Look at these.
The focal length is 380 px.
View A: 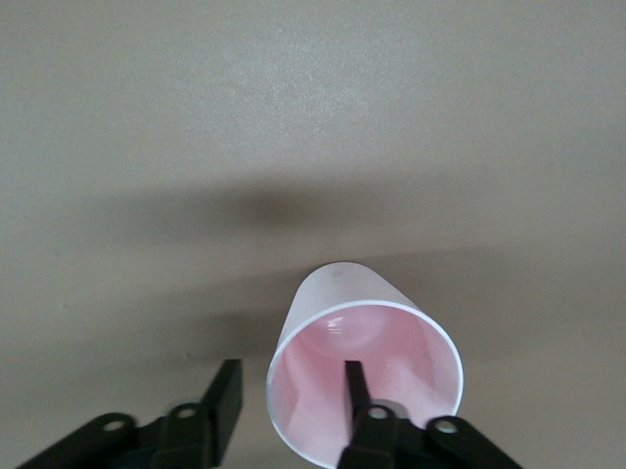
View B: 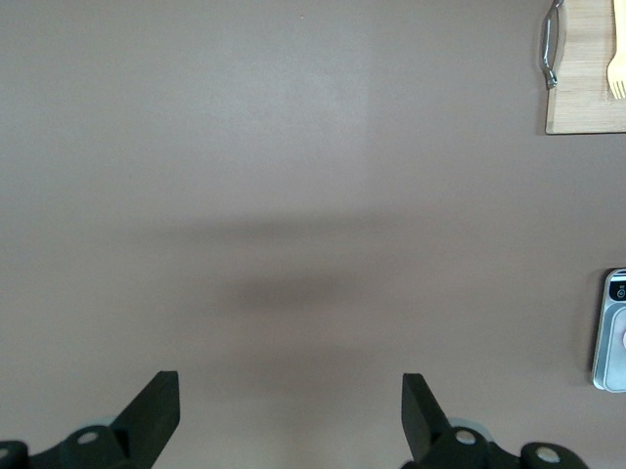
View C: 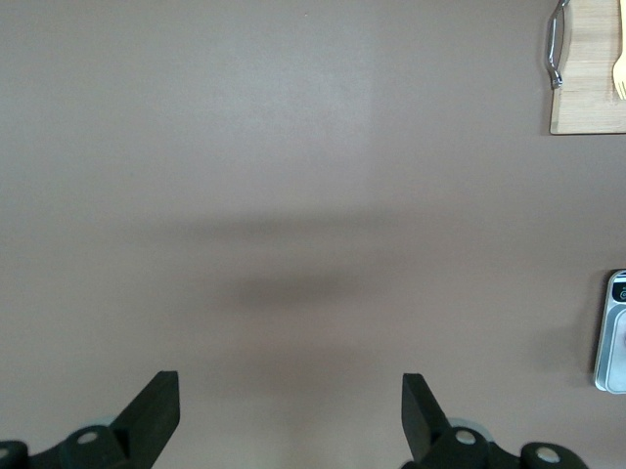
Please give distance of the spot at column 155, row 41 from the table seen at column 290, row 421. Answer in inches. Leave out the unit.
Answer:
22
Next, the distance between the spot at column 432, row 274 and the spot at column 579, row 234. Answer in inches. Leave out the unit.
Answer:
9
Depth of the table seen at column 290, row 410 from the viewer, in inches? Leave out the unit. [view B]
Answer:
23
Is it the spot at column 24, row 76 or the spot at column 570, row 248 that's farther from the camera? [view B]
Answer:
spot at column 570, row 248
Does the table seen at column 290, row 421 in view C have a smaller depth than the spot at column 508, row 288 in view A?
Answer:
No.
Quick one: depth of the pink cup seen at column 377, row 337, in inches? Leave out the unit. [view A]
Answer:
9
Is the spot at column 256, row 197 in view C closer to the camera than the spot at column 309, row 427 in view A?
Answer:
No.
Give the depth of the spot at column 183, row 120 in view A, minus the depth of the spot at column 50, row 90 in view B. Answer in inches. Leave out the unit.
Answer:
-11
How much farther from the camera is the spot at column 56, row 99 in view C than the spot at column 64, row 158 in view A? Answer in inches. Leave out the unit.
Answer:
11
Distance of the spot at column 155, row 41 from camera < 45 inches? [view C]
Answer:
Yes.
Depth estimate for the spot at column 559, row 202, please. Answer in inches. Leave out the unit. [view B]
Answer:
21
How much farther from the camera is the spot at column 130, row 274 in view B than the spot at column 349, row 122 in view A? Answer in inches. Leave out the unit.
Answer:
13
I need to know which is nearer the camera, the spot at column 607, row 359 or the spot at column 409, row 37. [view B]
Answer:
spot at column 409, row 37
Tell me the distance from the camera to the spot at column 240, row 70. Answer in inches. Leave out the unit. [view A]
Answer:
7
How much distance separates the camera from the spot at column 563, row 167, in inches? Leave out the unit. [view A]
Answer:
8
